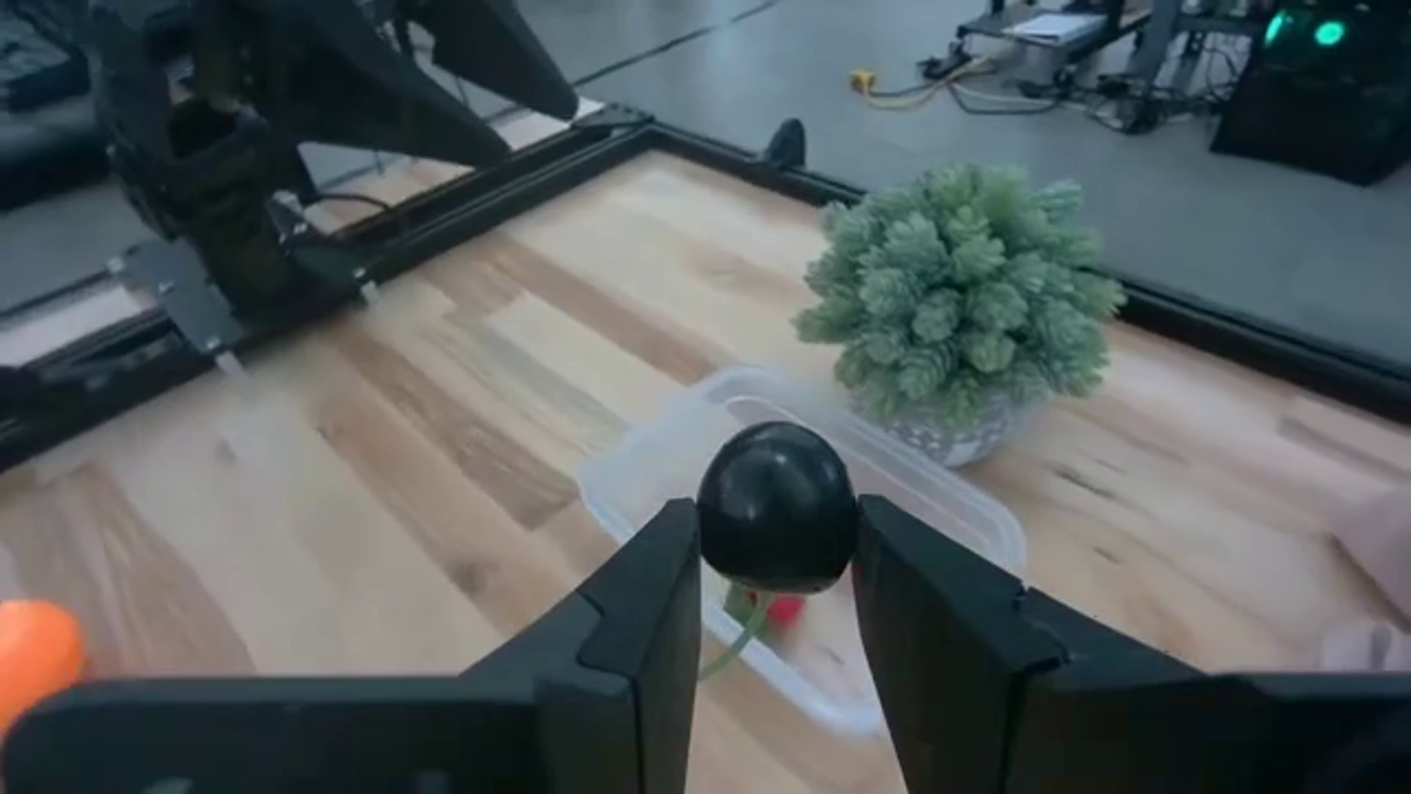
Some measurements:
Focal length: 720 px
The true width of the dark round cherry at <777, 503> is 2.3 cm.
Between the dark round cherry at <777, 503> and the black frame rail at <100, 376>, the one closer to the camera is the dark round cherry.
The range from the camera to the green stem at <741, 640> is 26.7 cm.
